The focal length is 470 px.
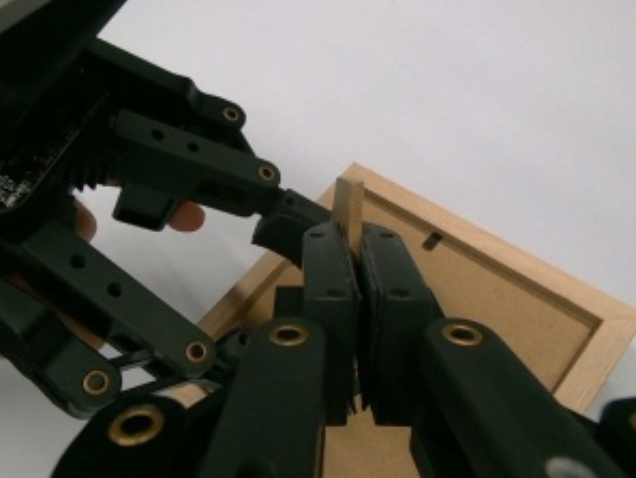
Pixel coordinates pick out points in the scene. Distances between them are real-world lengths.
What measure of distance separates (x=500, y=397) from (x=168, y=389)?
63mm

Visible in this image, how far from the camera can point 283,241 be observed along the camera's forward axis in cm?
14.3

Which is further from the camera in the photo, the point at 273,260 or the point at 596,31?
the point at 596,31

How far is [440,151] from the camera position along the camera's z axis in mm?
253

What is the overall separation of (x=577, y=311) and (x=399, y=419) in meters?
0.10

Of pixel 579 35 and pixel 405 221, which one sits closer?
pixel 405 221

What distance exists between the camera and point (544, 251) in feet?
0.69

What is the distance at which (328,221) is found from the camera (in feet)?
0.45

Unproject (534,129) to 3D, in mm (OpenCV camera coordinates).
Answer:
(116, -59, 253)

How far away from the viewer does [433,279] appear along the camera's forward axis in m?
0.18

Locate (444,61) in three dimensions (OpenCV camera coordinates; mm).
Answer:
(80, -112, 297)

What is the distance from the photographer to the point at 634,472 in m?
0.06

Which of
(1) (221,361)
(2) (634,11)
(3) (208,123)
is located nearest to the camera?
(1) (221,361)

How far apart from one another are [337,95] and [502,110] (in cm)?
9.7

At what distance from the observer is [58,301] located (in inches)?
3.65

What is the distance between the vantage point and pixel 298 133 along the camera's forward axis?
277 millimetres

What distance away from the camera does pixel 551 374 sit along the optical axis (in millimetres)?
150

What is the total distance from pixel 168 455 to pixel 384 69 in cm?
28.3

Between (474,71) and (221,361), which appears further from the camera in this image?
(474,71)

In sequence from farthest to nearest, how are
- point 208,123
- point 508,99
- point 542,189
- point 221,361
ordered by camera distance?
point 508,99 > point 542,189 > point 208,123 > point 221,361

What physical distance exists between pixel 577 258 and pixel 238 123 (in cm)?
15.8

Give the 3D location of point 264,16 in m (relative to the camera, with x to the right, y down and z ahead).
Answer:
(-0.041, -0.171, 0.357)

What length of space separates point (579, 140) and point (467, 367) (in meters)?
0.21
